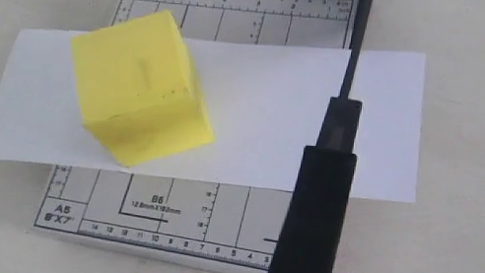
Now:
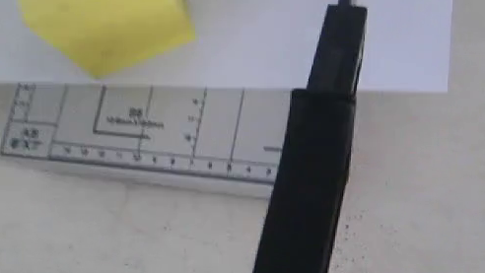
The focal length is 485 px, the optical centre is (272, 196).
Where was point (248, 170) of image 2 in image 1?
[250, 256]
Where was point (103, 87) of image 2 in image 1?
[132, 174]
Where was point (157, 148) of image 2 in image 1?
[173, 231]
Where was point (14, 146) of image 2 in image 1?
[47, 219]
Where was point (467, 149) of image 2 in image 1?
[430, 253]
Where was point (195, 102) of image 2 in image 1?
[209, 194]
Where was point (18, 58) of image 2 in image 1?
[59, 144]
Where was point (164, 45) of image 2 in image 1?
[188, 147]
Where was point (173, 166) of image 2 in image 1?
[186, 248]
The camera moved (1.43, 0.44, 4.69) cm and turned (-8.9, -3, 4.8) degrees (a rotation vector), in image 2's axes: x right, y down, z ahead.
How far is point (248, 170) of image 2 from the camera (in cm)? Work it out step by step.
In image 1: (250, 256)
Lens distortion: small
Corrected for the turn = (250, 256) rotated by (8.9, 3, -4.8) degrees = (277, 181)
Parallax in x = 277 - 248 = 29 px
Pixels from centre = 277 - 272 = 5 px
Depth = (focal length * move right - pixels from centre * move ahead) / parallax = (485 * 1.43 - 5 * 4.69) / 29 = (693.55 - 23.45) / 29 = 670.1 / 29 = 23.1 cm
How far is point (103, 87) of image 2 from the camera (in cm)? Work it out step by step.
In image 1: (132, 174)
Lens distortion: small
Corrected for the turn = (132, 174) rotated by (8.9, 3, -4.8) degrees = (152, 109)
Parallax in x = 152 - 103 = 49 px
Pixels from centre = 152 - 272 = -120 px
Depth = (focal length * move right - pixels from centre * move ahead) / parallax = (485 * 1.43 - (-120) * 4.69) / 49 = (693.55 - (-562.8)) / 49 = 1256.35 / 49 = 25.6 cm
